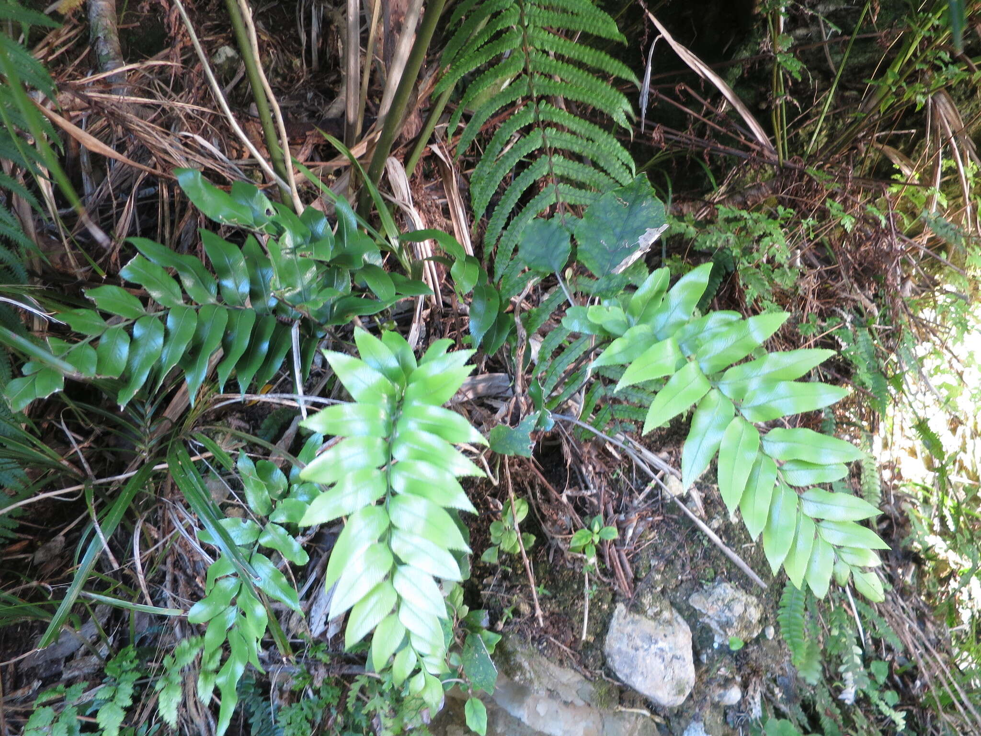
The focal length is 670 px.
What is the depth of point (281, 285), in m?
0.533
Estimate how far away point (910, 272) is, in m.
0.827
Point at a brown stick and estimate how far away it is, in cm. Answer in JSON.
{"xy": [522, 544], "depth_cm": 67.0}
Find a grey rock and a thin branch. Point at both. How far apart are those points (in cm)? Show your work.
Grey rock: at (652, 651), depth ~ 67.5 cm
Thin branch: at (673, 497), depth ~ 69.7 cm
Gap in the image plane ~ 15.4 cm
Depth gap = 69.7 - 67.5 = 2.2 cm
Straight-line distance = sqrt(gap in the image plane**2 + depth gap**2) = sqrt(15.4**2 + 2.2**2) = 15.6 cm
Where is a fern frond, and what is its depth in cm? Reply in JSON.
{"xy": [799, 633], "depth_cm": 68.5}
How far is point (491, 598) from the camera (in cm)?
68.8
